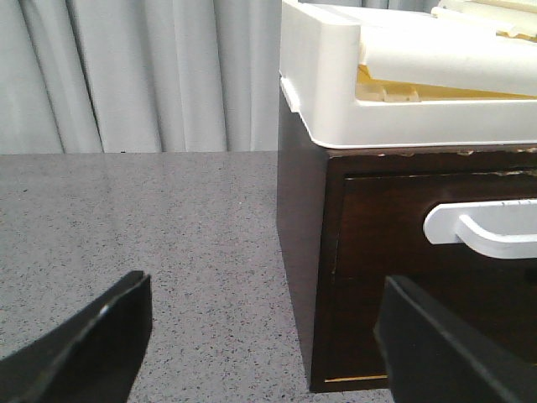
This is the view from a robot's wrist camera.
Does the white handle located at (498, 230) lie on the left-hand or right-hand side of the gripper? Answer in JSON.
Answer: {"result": "right"}
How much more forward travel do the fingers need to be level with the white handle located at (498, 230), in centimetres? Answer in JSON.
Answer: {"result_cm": 13.9}
